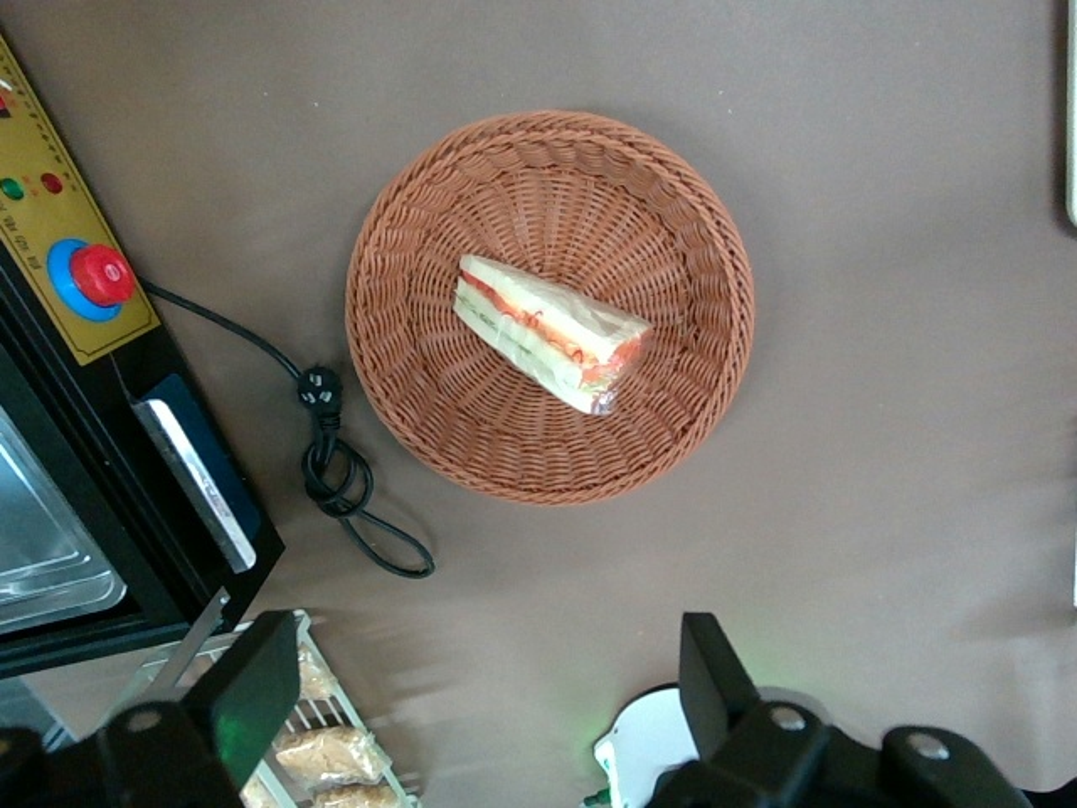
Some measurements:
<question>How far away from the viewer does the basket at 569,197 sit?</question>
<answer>Roughly 0.473 metres.</answer>
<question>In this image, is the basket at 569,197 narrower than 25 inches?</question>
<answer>Yes.</answer>
